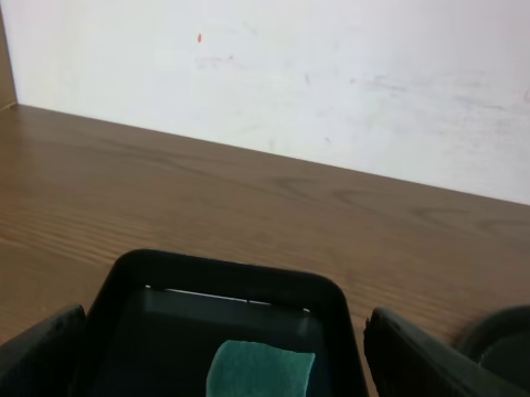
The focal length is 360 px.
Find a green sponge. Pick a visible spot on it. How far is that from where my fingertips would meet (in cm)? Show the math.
Where the fingertips would meet: pixel (224, 325), depth: about 9.5 cm
Green sponge: pixel (258, 369), depth: about 23.3 cm
Forward = object depth - fingertip depth = 23.3 - 9.5 = 13.8 cm
Right of the fingertips: about 2.1 cm
Down from the fingertips: about 7.8 cm
Total distance = sqrt(forward^2 + right^2 + down^2) = sqrt(13.8^2 + 2.1^2 + 7.8^2) = 16.0 cm
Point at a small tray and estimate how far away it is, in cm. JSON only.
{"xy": [179, 302], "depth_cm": 31.0}
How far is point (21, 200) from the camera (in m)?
0.418
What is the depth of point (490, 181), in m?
0.559
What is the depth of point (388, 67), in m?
0.512
